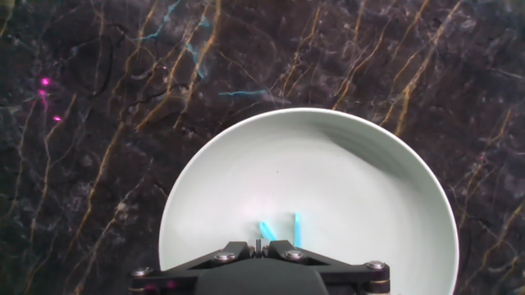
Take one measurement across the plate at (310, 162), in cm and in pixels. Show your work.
Physical size ~ 17.6 cm
Edges: (175, 182), (451, 211)
Apparent size = sqrt((451 - 175)**2 + (211 - 182)**2) = 278 px
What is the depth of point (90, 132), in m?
0.276
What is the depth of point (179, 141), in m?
0.272
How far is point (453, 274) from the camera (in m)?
0.238
